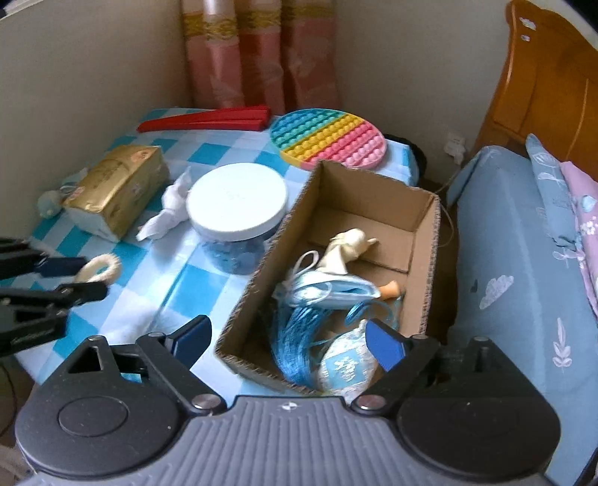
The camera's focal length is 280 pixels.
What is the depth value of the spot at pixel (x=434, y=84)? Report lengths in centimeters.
~85.2 centimeters.
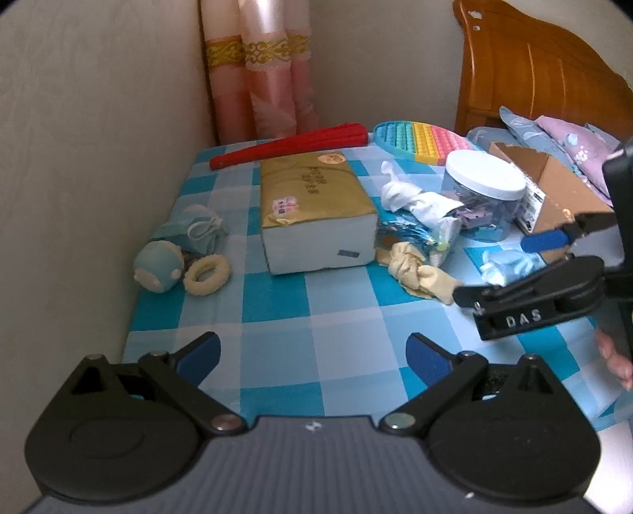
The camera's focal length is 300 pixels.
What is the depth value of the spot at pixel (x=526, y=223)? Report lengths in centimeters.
~29.6 centimeters.
